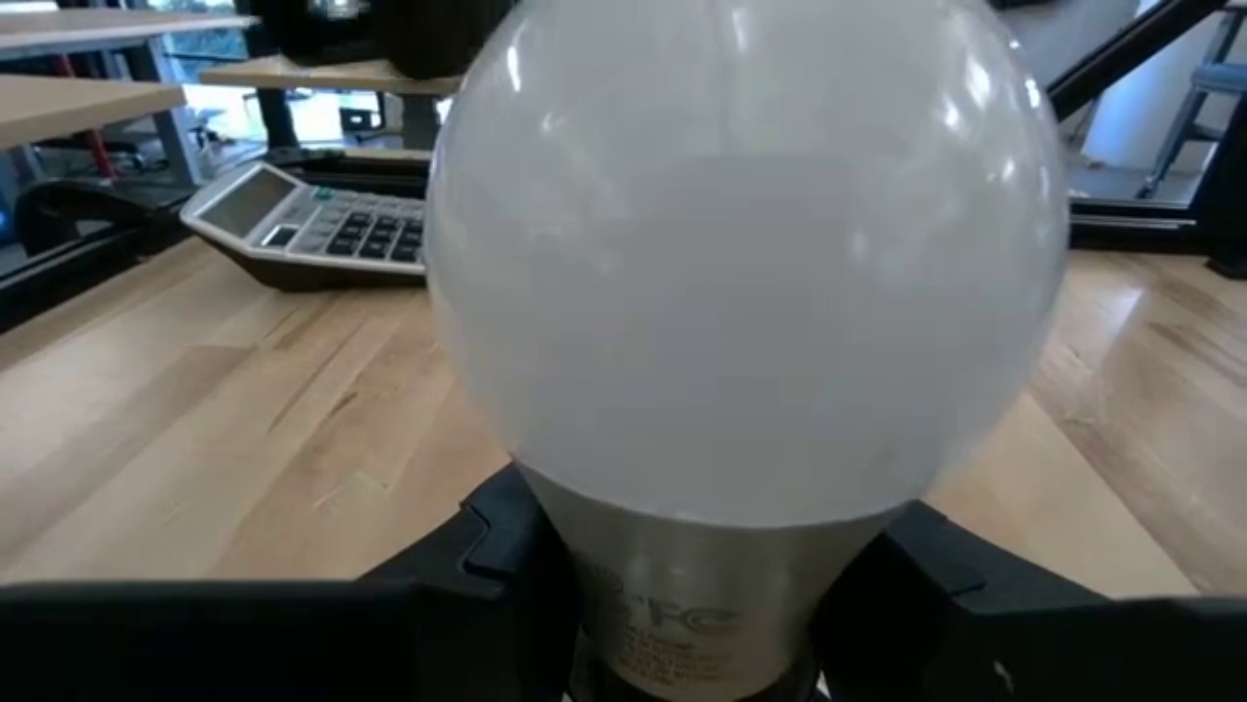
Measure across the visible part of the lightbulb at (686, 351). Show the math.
Real span: about 5.3 cm
Endpoints: (449, 351), (1037, 351)
Apparent span = 1037 - 449 = 588 px
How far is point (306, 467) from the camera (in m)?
0.19
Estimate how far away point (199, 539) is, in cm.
16.6
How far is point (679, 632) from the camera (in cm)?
6.9
